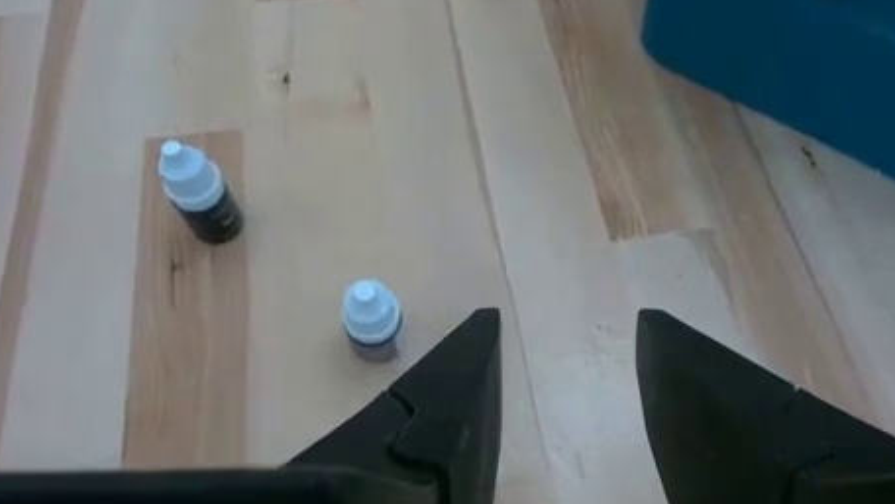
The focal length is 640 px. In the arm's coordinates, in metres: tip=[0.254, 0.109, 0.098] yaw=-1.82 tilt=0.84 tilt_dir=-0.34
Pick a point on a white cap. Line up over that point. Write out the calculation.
White cap: at (369, 306)
Spot straight below the gripper: (500, 441)
Offset right in the picture ≈ -0.043 m
Offset up in the picture ≈ 0.030 m
Picture right, in the arm's axes = (cos(yaw), sin(yaw)) = (cos(-1.82), sin(-1.82)) = (-0.247, -0.969)
Picture up, in the arm's axes = (-sin(yaw), cos(yaw)) = (0.969, -0.247)
Move = offset right × picture right + offset up × picture up = -0.043 × (-0.247, -0.969) + 0.030 × (0.969, -0.247) = (0.040, 0.034) m
Target = tip + move = (0.254, 0.109) + (0.040, 0.034) = (0.294, 0.143) m
Distance to move = √(0.040² + 0.034²) = 0.052 m
Lined up before the move (within 0.02 m)? 0.052 ≥ 0.02, so no
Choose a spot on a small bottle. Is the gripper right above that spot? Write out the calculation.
Small bottle: at (195, 187)
Spot straight below the gripper: (500, 441)
Offset right in the picture ≈ -0.104 m
Offset up in the picture ≈ 0.072 m
Picture right, in the arm's axes = (cos(yaw), sin(yaw)) = (cos(-1.82), sin(-1.82)) = (-0.247, -0.969)
Picture up, in the arm's axes = (-sin(yaw), cos(yaw)) = (0.969, -0.247)
Move = offset right × picture right + offset up × picture up = -0.104 × (-0.247, -0.969) + 0.072 × (0.969, -0.247) = (0.095, 0.083) m
Target = tip + move = (0.254, 0.109) + (0.095, 0.083) = (0.349, 0.192) m
Distance to move = √(0.095² + 0.083²) = 0.126 m
Lined up (within 0.02 m)? 0.126 ≥ 0.02, so no
